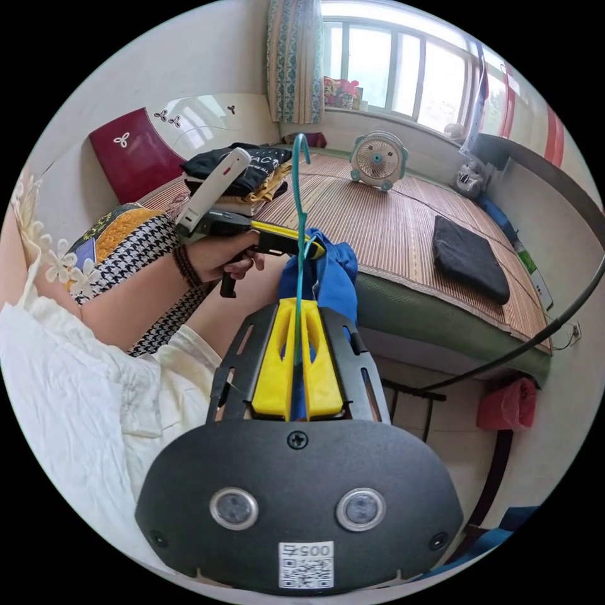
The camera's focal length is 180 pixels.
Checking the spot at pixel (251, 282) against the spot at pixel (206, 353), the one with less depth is the spot at pixel (206, 353).
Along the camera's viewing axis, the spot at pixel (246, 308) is 39.2 cm out.
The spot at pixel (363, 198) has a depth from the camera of 82.1 cm.
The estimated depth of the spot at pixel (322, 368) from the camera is 7.5 cm.
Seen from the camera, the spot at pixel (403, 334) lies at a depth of 57.5 cm.
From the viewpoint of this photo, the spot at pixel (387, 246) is 60.7 cm away.
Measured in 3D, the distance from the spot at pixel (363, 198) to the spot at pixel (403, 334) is 72.4 cm.
